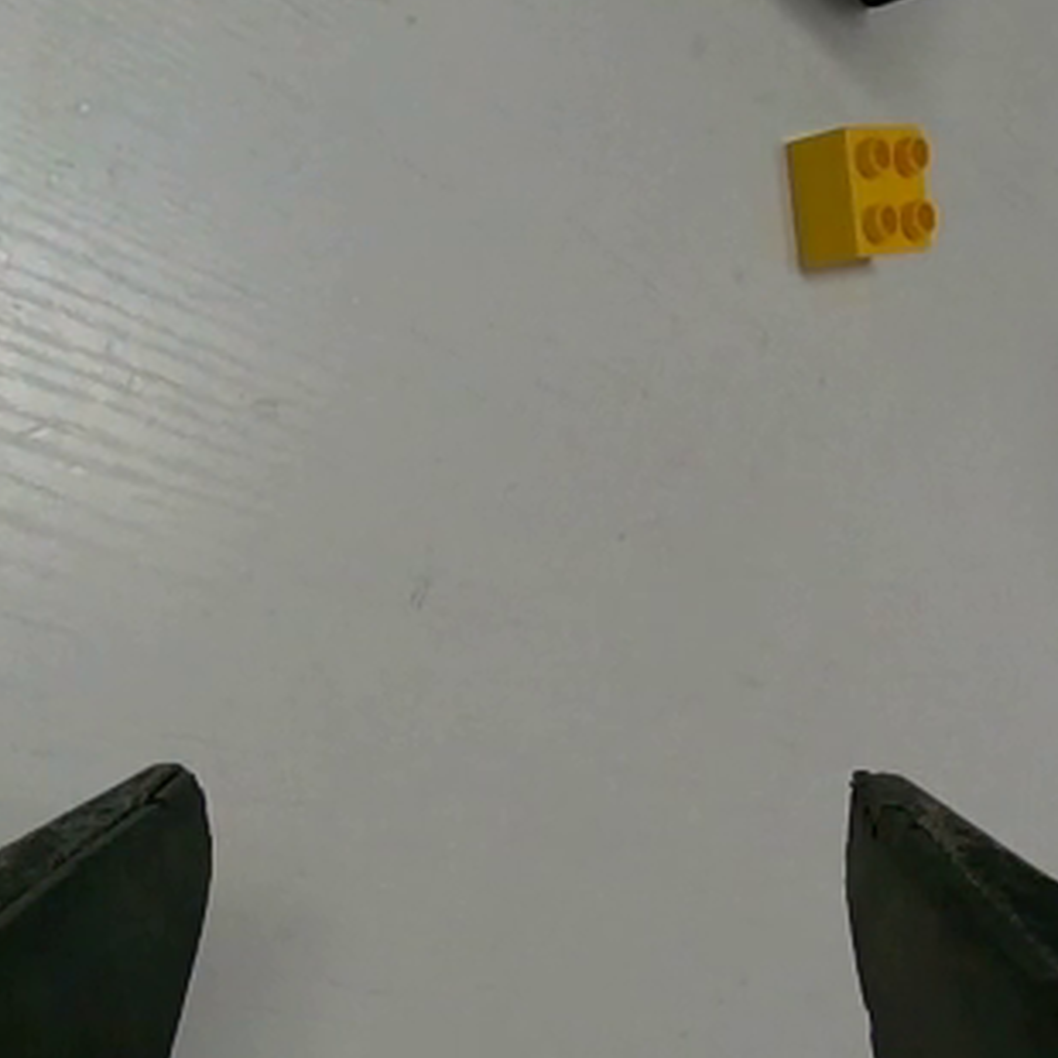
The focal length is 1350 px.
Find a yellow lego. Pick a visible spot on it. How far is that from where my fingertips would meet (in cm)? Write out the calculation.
Where the fingertips would meet: pixel (521, 801), depth: about 14.9 cm
Yellow lego: pixel (864, 207), depth: about 33.6 cm
Forward = object depth - fingertip depth = 33.6 - 14.9 = 18.7 cm
Right of the fingertips: about 7.9 cm
Down from the fingertips: about -12.8 cm
Total distance = sqrt(forward^2 + right^2 + down^2) = sqrt(18.7^2 + 7.9^2 + (-12.8)^2) = 24.0 cm
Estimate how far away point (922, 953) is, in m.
0.115
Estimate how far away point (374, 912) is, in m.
0.275
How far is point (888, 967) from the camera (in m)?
0.129
